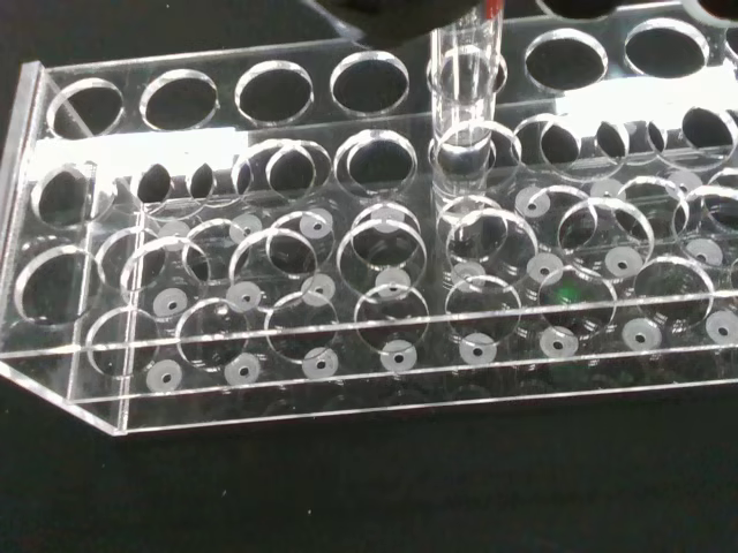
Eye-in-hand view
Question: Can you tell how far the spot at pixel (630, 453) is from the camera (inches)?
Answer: 7.9

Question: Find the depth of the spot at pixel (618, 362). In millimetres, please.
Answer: 212

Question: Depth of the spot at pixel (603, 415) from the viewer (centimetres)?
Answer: 20.6

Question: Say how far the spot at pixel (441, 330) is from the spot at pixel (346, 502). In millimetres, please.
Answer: 58

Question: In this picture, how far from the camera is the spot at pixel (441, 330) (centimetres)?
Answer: 21.6

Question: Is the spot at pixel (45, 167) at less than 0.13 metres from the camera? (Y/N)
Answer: N

